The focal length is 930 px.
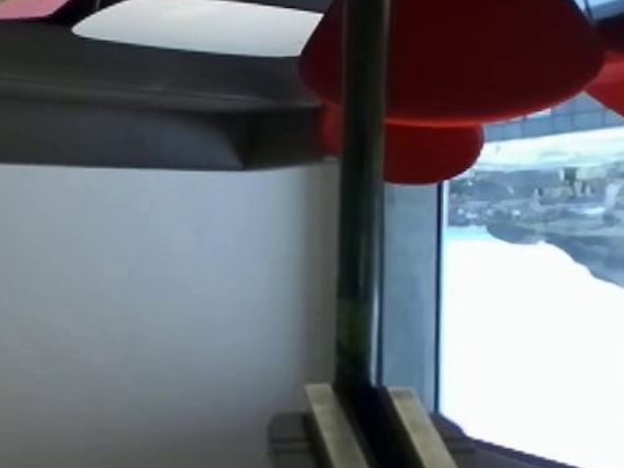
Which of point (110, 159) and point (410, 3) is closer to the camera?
point (410, 3)

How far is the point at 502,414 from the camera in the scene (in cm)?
532.5

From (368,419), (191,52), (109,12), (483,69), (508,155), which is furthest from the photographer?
(508,155)

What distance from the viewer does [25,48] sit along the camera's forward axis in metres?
3.60

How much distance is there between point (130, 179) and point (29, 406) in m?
1.23

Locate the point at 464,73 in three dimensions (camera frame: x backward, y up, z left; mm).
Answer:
(-2122, 339, -319)

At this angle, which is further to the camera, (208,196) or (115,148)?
(208,196)

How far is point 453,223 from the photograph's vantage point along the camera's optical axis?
18.303 feet

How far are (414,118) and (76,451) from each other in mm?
3028

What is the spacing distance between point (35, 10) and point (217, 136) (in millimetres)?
2153

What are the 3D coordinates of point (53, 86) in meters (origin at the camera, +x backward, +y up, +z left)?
(-3.685, 0.592, 1.036)

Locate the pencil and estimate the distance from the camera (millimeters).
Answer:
(364, 117), 177 millimeters

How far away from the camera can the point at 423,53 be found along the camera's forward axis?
7.083 feet

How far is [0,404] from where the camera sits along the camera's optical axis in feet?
13.84

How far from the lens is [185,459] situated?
15.704 feet

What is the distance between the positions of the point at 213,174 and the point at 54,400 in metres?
1.43

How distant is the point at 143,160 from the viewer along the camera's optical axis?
4368mm

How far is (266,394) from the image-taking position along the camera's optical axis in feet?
16.61
